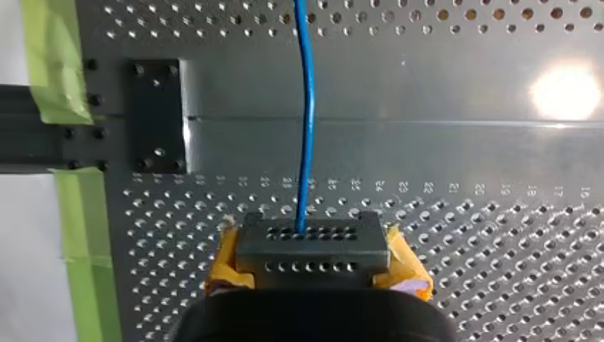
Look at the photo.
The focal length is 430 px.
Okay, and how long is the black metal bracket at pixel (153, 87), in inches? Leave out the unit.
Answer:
3.8
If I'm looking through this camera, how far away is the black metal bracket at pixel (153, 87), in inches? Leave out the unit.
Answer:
14.5
